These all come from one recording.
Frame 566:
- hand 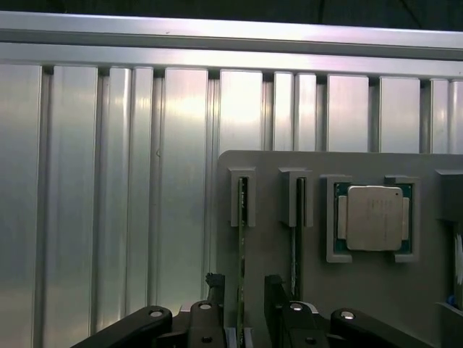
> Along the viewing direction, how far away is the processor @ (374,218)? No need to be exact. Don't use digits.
Nineteen centimetres.
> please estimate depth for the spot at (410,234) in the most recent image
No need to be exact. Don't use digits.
Nineteen centimetres.
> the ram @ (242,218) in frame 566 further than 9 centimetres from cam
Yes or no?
Yes.
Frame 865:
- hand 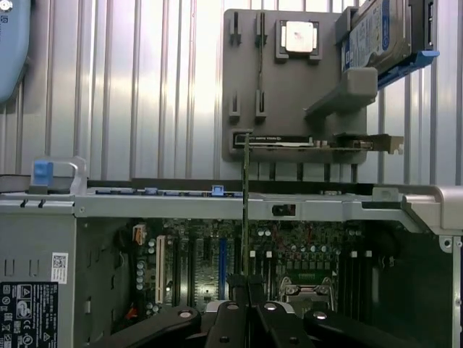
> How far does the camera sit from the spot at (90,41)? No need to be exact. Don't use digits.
Forty centimetres.
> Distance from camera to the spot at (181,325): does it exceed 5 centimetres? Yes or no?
Yes.
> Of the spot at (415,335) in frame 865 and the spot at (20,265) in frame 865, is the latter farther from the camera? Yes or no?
No.
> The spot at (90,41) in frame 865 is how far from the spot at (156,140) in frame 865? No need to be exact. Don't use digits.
Seventeen centimetres.
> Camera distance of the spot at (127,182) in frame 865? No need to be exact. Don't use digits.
Forty centimetres.
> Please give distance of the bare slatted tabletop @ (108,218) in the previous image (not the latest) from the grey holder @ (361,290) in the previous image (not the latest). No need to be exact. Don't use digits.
Nineteen centimetres.
